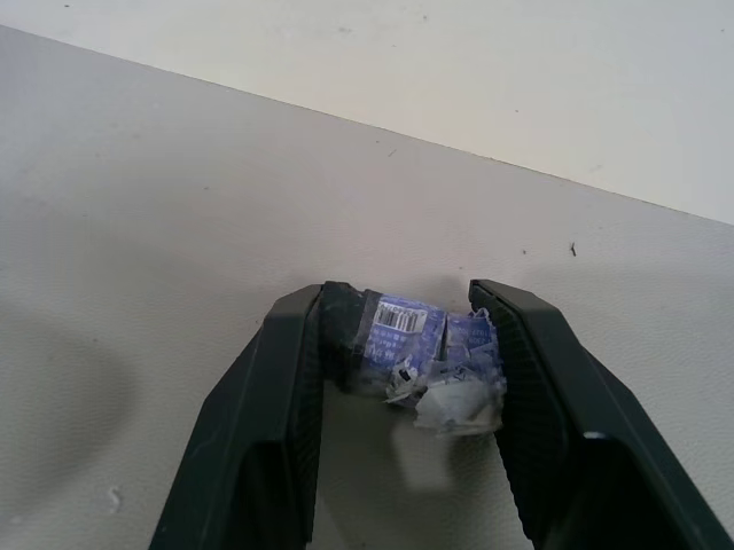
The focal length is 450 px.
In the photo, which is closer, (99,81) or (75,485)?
(75,485)

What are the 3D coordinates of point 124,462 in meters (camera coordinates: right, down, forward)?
(-0.045, 0.036, 0.085)

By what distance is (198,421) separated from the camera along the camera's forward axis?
0.066 meters

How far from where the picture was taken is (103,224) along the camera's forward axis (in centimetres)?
11.5

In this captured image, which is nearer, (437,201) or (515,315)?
(515,315)

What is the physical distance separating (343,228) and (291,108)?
0.054m

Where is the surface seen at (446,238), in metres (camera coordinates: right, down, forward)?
(0.022, -0.009, 0.118)

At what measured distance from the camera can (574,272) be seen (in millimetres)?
115

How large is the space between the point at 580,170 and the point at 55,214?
149 mm

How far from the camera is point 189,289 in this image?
0.105 metres

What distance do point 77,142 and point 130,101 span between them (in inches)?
0.88

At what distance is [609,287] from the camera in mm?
113

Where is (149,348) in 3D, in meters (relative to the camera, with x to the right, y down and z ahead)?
(-0.045, 0.016, 0.097)

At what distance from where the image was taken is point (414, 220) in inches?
4.75

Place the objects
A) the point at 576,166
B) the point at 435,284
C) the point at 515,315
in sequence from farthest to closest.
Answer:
the point at 576,166 > the point at 435,284 > the point at 515,315

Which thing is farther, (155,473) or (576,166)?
(576,166)

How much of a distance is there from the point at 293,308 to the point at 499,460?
49mm

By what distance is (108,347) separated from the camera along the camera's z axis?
0.096 meters

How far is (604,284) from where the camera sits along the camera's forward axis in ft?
0.371

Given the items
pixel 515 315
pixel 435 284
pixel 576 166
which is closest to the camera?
pixel 515 315

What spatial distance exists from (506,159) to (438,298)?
5.7cm

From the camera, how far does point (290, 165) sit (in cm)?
12.9

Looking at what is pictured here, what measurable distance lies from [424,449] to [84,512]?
6.3cm
